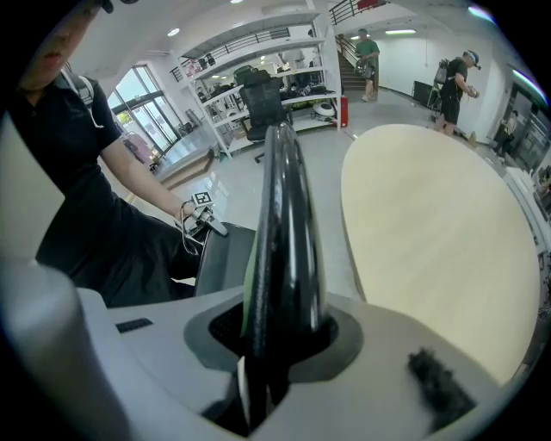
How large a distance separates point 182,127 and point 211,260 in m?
7.679

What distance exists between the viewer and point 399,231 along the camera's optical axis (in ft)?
0.640

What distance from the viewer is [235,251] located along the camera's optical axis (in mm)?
400

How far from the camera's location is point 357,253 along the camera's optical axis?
0.654 feet

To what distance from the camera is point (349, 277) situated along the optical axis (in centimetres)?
79.8

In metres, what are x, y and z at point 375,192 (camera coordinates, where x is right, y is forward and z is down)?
(0.221, 0.251, -0.069)

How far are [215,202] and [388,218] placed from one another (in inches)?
70.34

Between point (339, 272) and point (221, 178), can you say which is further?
point (221, 178)

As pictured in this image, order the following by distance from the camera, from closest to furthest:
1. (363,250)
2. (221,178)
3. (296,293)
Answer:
(296,293), (363,250), (221,178)

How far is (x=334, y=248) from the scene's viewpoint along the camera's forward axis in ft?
3.043

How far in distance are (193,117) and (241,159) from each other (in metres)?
5.899

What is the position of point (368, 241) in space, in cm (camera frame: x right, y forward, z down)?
(16.0, 20.5, 3.4)

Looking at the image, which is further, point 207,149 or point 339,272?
point 207,149

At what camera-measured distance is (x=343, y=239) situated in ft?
3.085

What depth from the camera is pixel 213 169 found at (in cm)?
214.5

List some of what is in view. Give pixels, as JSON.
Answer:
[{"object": "thin black backrest", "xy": [281, 214]}]

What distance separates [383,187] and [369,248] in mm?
165

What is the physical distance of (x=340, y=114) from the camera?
5.368 feet
